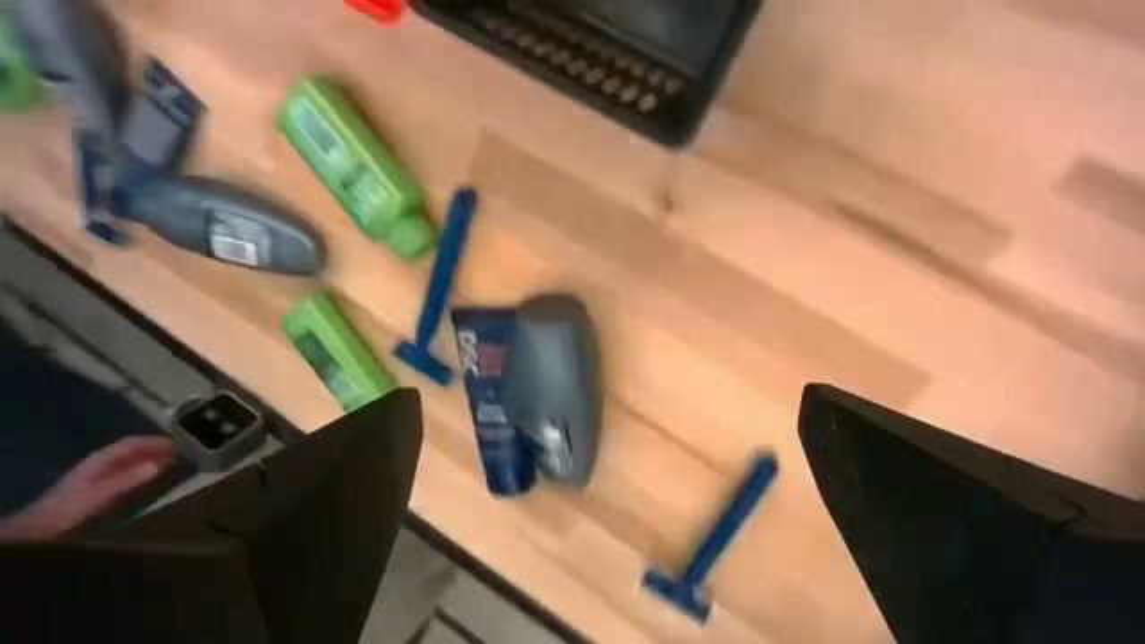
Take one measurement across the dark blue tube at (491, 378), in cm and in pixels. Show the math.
True size ≈ 10.3 cm
Edges: (482, 308), (508, 496)
Size in pixels = √((508 - 482)² + (496 - 308)²) = 190 px
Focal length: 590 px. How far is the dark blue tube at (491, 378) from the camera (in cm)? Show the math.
Depth = focal length × true size / size in pixels = 590 × 10.3 / 190 = 32.0 cm
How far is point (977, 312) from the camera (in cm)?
21.0
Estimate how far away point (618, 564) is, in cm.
34.3
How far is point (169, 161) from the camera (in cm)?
35.9
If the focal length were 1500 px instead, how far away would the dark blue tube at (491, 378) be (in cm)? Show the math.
Depth = focal length × true size / size in pixels = 1500 × 10.3 / 190 = 81.3 cm
